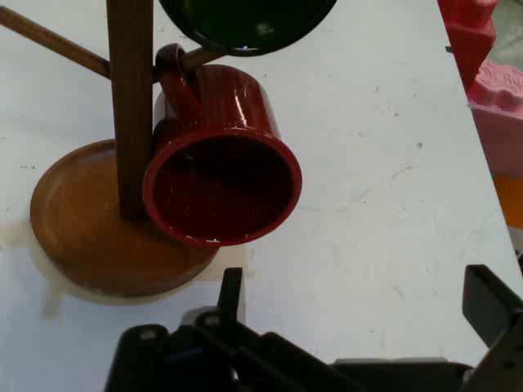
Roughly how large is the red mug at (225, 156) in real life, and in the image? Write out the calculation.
True size ≈ 12.4 cm
Edges: (216, 246), (234, 67)
Size in the image = √((234 − 216)² + (246 − 67)²) = 180 px
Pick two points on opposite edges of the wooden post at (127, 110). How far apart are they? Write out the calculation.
True size ≈ 2.2 cm
Edges: (113, 110), (151, 110)
Size in the image = 151 − 113 = 38 px
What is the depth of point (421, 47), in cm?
65.4
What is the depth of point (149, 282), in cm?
34.5
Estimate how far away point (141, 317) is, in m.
0.339
